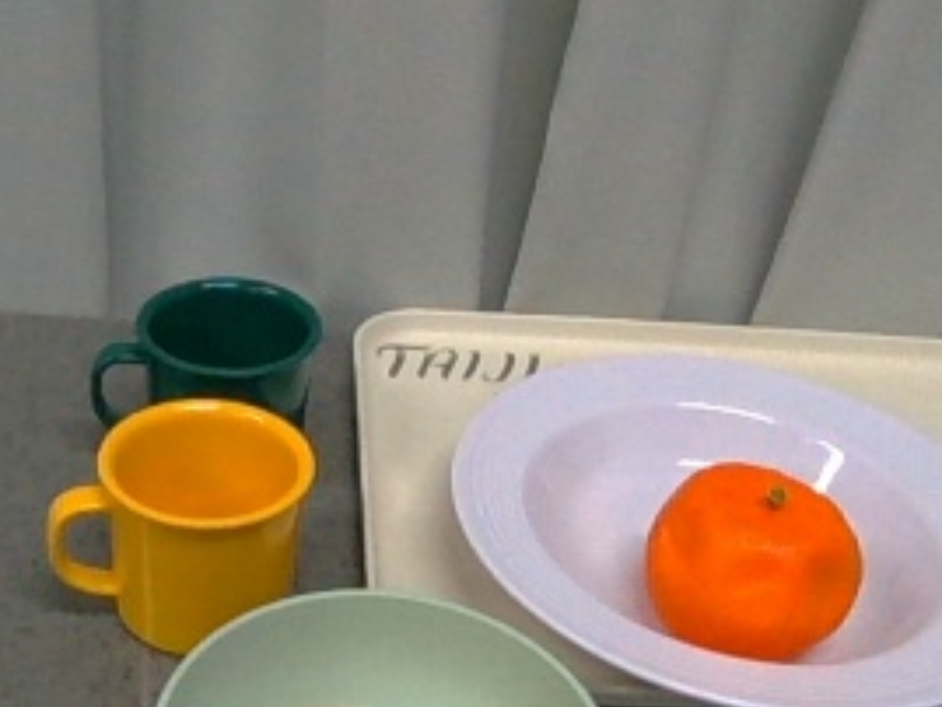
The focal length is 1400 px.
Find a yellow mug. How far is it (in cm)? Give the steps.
Location: (201, 488)
Endpoints: (119, 612), (274, 418)
Apparent size = √((274 − 119)² + (612 − 418)²) = 248 px
Actual size ≈ 9.2 cm
Distance = focal length × actual size / apparent size = 1400 × 9.2 / 248 = 51.9 cm
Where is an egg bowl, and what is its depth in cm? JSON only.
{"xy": [442, 670], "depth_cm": 46.0}
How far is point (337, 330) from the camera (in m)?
0.729
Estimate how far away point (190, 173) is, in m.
0.690
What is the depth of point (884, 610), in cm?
54.6
